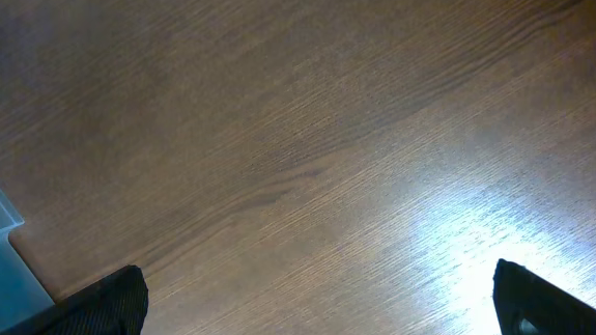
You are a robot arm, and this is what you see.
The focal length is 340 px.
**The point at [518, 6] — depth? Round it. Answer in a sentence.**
From where the picture was taken, the point at [518, 6] is about 0.31 m away.

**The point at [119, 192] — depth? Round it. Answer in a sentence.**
From where the picture was taken, the point at [119, 192] is about 0.33 m away.

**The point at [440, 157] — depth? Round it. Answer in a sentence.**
From where the picture was taken, the point at [440, 157] is about 0.32 m away.

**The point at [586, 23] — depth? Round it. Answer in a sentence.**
From where the picture was taken, the point at [586, 23] is about 0.31 m away.

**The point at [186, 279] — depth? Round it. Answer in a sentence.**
From where the picture was taken, the point at [186, 279] is about 0.33 m away.

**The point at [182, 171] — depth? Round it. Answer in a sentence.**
From where the picture was taken, the point at [182, 171] is about 0.33 m away.

